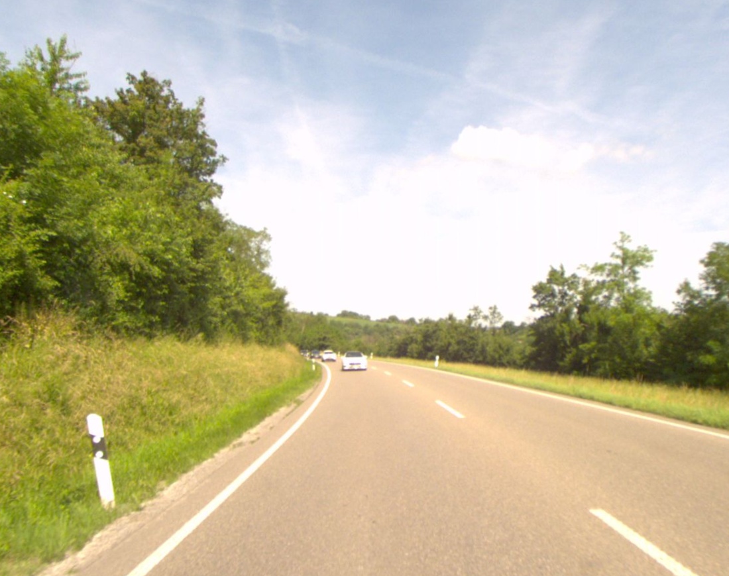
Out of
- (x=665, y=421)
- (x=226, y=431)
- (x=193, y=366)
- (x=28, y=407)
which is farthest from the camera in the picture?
(x=193, y=366)

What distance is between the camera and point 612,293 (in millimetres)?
45191

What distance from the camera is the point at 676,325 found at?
128 feet

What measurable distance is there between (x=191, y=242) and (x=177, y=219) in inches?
97.7

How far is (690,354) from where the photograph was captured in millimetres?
37282

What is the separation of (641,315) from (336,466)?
41230mm

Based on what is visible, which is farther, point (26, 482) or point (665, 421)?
point (665, 421)

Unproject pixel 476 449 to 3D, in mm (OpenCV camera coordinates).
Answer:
(1834, 2633, 9489)

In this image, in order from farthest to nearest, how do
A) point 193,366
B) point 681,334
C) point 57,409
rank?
point 681,334
point 193,366
point 57,409

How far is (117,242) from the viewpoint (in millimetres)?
17804

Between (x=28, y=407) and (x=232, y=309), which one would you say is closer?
(x=28, y=407)

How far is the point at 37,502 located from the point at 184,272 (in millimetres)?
16606

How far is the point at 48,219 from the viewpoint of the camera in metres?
13.7

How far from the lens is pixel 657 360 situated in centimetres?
4283

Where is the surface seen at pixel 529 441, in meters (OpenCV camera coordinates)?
(2.88, 2.69, 10.11)

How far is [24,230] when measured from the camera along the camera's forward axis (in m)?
13.5

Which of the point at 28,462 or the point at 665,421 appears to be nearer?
the point at 28,462

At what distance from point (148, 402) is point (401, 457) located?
6644 mm

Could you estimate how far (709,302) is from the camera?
37700 millimetres

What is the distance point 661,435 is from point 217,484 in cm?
787

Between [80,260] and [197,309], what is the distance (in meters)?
11.8

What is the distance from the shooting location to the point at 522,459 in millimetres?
8448

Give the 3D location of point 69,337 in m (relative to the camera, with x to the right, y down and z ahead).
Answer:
(-6.37, 1.13, 13.32)
